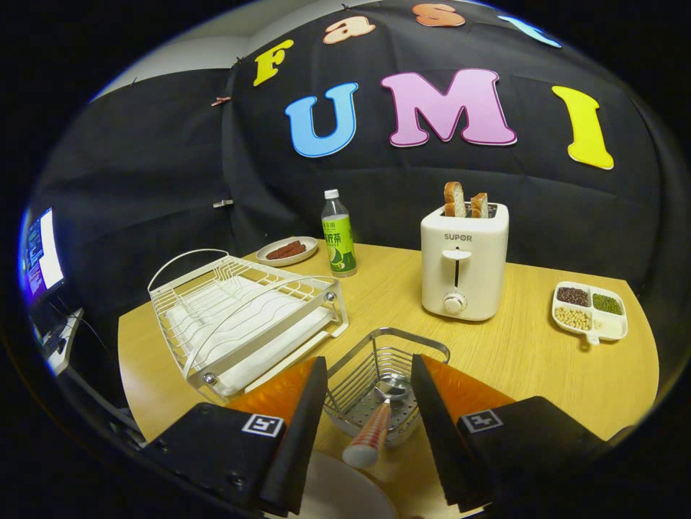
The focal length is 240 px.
Order the toaster at pixel (463, 263) and the basket at pixel (374, 378) by distance to the camera: which is closest?
A. the basket
B. the toaster
A.
depth from camera for the counter at pixel (536, 360)
A. 0.036 metres
B. 0.110 metres
C. 0.063 metres
D. 0.192 metres
D.
Where along the depth axis is the dish rack at pixel (241, 316), counting from the camera?
A. 2.532 metres
B. 0.748 metres
C. 1.376 metres
D. 0.407 metres
D.
Could you work out the distance between the toaster at pixel (463, 263) and the counter at pixel (536, 360)?
A. 0.380 metres
B. 0.553 metres
C. 0.179 metres
D. 0.261 metres
C.
I'd like the distance from the camera to the spot at pixel (260, 185).
A. 0.956 metres
B. 1.809 metres
A.
Estimate the distance from the camera to the spot at pixel (342, 127).
A. 0.392 metres
B. 0.629 metres
B.
